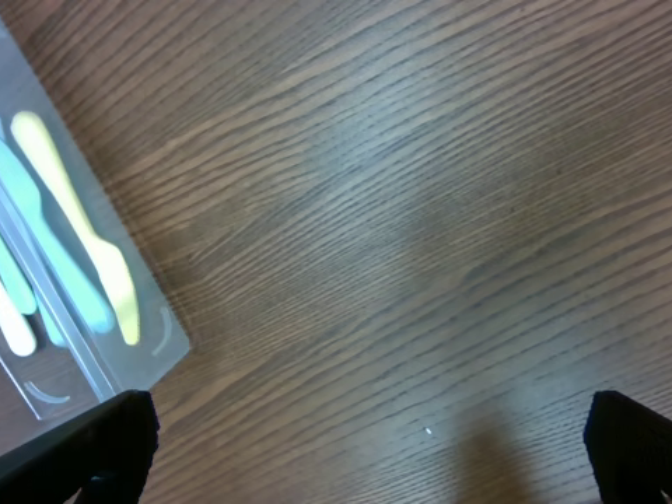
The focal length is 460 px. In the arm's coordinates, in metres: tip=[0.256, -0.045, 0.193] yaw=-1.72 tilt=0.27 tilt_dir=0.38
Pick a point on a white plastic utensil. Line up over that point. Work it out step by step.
White plastic utensil: at (14, 328)
Going straight down, the gripper lands at: (409, 244)
Offset right in the picture ≈ -0.299 m
Offset up in the picture ≈ -0.072 m
Picture right, in the arm's axes = (cos(yaw), sin(yaw)) = (cos(-1.72), sin(-1.72)) = (-0.149, -0.989)
Picture up, in the arm's axes = (-sin(yaw), cos(yaw)) = (0.989, -0.149)
Move = offset right × picture right + offset up × picture up = -0.299 × (-0.149, -0.989) + (-0.072) × (0.989, -0.149) = (-0.027, 0.306) m
Target = tip + move = (0.256, -0.045) + (-0.027, 0.306) = (0.229, 0.261) m
Distance to move = √((-0.027)² + 0.306²) = 0.307 m
Lined up already (within 0.02 m)? 0.307 ≥ 0.02, so no
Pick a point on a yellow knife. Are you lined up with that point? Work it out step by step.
Yellow knife: at (27, 126)
Going straight down, the gripper lands at: (409, 244)
Offset right in the picture ≈ -0.258 m
Offset up in the picture ≈ 0.076 m
Picture right, in the arm's axes = (cos(yaw), sin(yaw)) = (cos(-1.72), sin(-1.72)) = (-0.149, -0.989)
Picture up, in the arm's axes = (-sin(yaw), cos(yaw)) = (0.989, -0.149)
Move = offset right × picture right + offset up × picture up = -0.258 × (-0.149, -0.989) + 0.076 × (0.989, -0.149) = (0.114, 0.244) m
Target = tip + move = (0.256, -0.045) + (0.114, 0.244) = (0.370, 0.199) m
Distance to move = √(0.114² + 0.244²) = 0.269 m
Lined up (within 0.02 m)? 0.269 ≥ 0.02, so no
